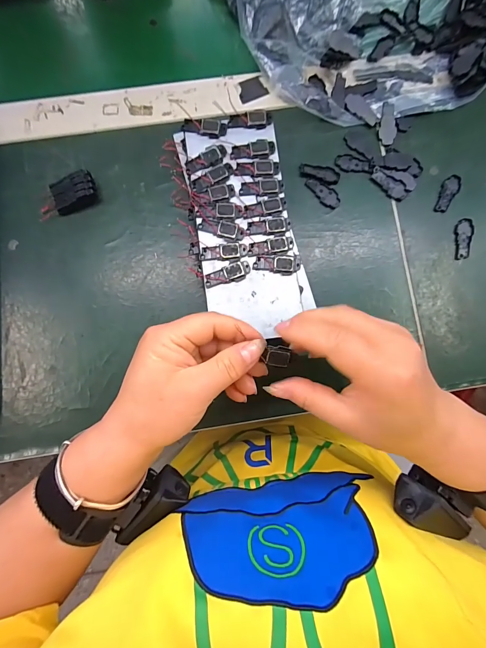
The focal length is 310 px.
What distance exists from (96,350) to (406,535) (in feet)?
0.905

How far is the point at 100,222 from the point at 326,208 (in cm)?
21.6

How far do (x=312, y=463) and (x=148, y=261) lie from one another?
0.819ft

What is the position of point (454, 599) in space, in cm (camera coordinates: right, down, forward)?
(11.5, 15.0, 17.1)

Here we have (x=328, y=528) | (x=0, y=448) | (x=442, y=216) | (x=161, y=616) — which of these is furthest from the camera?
(x=442, y=216)

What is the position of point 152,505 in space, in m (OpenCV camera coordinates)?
(-0.068, 0.136, 0.236)

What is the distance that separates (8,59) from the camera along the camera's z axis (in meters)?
0.373

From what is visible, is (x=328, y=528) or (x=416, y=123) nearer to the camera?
(x=328, y=528)

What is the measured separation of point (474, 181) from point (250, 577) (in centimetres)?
38.7

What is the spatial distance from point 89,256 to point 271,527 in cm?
27.2

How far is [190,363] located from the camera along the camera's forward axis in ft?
0.669

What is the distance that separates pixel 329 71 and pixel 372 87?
46mm

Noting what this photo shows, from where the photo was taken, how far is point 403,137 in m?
0.312

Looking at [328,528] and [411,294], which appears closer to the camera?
[328,528]

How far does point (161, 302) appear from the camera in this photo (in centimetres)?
29.0

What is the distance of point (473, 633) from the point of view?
0.158 m

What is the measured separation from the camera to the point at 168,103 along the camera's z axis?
12.16 inches

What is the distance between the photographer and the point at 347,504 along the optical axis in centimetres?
23.0

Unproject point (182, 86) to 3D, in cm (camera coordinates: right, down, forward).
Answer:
(-6.0, -23.5, 31.1)

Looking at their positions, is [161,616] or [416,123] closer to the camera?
[161,616]

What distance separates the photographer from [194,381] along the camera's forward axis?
194 millimetres

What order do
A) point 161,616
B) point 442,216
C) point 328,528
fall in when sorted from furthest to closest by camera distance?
point 442,216
point 328,528
point 161,616

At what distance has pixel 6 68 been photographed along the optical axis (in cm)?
37.6
